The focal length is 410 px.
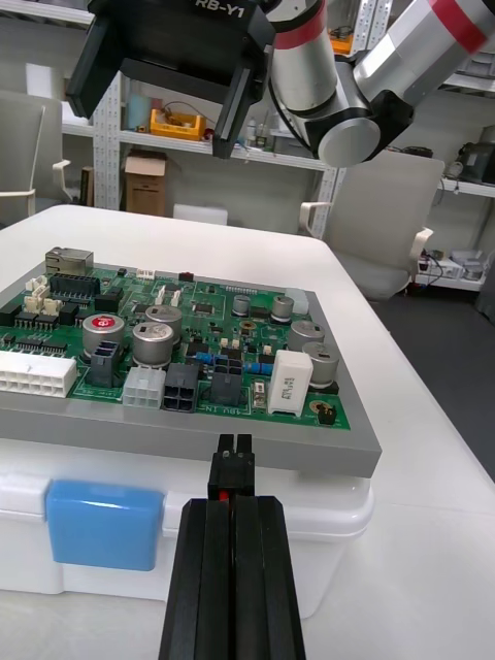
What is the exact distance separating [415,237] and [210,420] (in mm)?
1835

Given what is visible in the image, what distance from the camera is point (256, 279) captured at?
753mm

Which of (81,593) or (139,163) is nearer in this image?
(81,593)

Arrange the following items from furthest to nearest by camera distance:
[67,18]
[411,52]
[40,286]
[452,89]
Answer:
1. [452,89]
2. [67,18]
3. [411,52]
4. [40,286]

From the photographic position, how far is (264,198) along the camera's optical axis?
296.8cm

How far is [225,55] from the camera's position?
262 millimetres

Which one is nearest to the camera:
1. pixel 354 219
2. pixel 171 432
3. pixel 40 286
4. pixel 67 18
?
pixel 171 432

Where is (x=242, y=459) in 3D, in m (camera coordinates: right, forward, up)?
(0.000, 0.119, -0.039)

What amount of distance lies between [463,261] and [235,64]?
3.360 m

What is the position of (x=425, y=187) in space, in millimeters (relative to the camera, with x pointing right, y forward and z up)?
(798, 1770, 623)

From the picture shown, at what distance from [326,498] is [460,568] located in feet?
0.604

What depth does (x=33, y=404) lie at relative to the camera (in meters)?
0.150

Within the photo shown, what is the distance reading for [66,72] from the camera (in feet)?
8.956

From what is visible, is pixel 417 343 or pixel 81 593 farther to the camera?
pixel 417 343

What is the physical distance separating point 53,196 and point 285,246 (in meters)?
1.639

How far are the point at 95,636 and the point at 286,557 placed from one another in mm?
202

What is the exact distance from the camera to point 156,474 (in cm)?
17.6

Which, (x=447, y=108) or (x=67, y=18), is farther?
(x=447, y=108)

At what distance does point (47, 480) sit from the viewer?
0.582 feet

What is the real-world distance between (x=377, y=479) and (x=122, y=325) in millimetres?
286

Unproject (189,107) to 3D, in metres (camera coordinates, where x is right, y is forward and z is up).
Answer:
(-0.387, 2.836, 1.559)

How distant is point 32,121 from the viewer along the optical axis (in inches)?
61.05

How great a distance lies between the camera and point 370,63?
47.5cm
